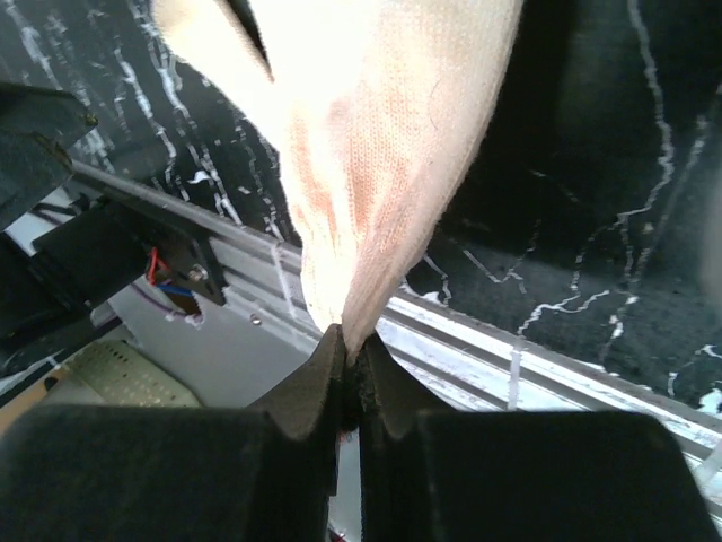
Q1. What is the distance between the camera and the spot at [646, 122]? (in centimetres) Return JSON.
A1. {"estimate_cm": 10.2}

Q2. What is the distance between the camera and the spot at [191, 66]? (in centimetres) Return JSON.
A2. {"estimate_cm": 19.1}

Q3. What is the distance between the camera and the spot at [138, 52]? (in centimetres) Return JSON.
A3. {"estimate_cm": 21.0}

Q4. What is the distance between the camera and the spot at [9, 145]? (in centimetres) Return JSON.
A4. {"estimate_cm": 10.5}

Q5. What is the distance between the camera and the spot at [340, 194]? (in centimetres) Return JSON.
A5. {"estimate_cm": 15.0}

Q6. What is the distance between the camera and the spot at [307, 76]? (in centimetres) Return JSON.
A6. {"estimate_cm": 14.6}

